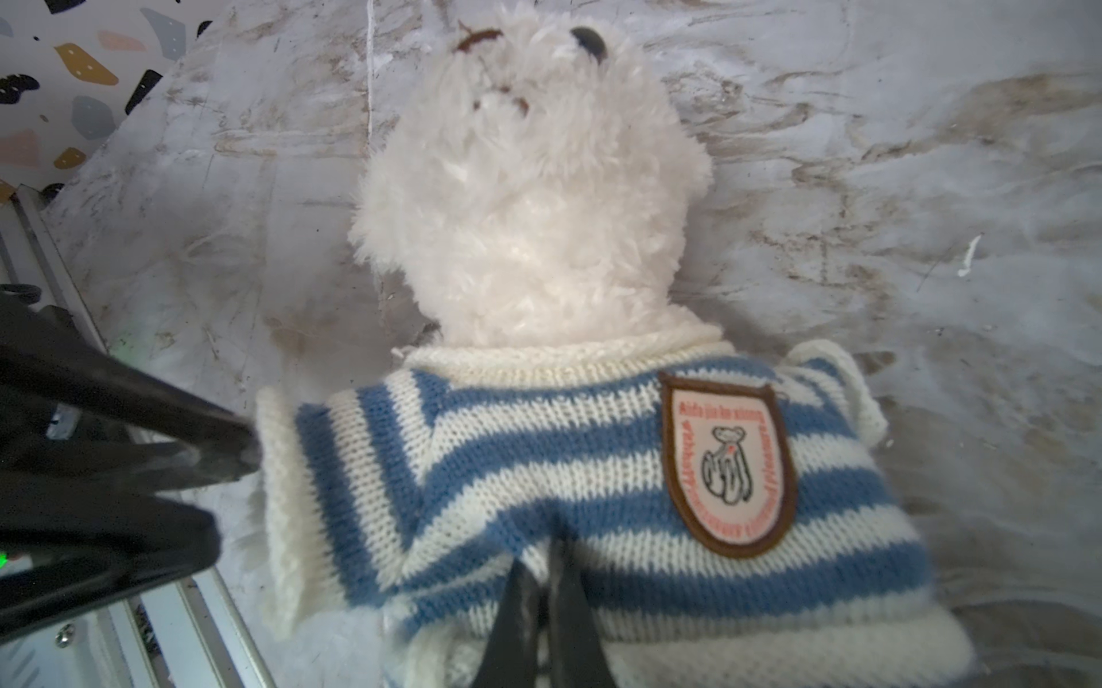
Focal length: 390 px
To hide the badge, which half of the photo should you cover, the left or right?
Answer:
Right.
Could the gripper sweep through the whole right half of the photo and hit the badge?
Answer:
Yes.
